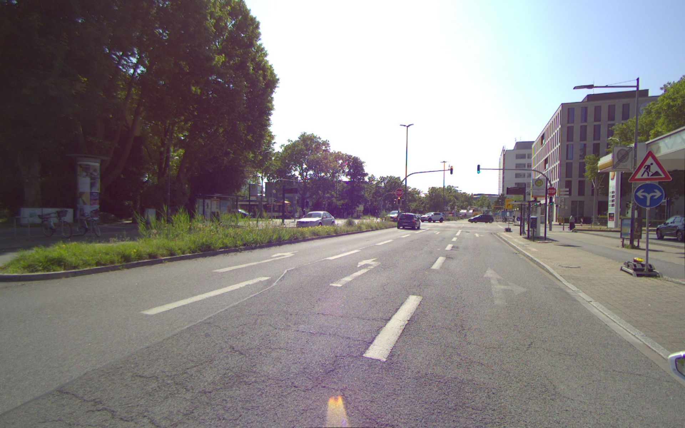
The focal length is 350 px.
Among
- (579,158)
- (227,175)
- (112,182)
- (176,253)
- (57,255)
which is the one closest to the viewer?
(57,255)

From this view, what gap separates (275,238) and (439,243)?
7.92m

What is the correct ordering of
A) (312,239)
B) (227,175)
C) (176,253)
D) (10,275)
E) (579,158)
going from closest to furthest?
(10,275)
(176,253)
(312,239)
(227,175)
(579,158)

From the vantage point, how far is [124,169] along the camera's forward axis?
32666mm

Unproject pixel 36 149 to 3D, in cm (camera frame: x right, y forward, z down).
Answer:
(-1890, 2154, -392)

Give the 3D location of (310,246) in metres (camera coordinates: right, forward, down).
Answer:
(-1.28, 13.05, 1.06)

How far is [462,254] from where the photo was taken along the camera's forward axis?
1265 cm

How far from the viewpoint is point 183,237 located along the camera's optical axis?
10.0 meters

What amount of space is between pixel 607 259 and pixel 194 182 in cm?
3488

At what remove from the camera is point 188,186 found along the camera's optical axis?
120 feet

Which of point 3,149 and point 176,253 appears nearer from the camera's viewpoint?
point 176,253

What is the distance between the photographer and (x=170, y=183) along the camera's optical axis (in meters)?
28.6

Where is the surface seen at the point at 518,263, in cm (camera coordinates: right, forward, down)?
(549, 1109, 140)

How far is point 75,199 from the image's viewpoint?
22.2 m

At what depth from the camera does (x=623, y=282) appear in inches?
303

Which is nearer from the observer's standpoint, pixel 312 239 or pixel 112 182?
pixel 312 239

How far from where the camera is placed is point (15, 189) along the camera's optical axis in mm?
23158

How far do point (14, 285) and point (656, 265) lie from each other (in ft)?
47.7

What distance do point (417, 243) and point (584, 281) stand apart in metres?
8.66

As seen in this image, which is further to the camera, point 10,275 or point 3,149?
point 3,149

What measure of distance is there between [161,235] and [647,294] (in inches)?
448

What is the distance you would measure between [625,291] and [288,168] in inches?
2958

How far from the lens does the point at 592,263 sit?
10118 mm
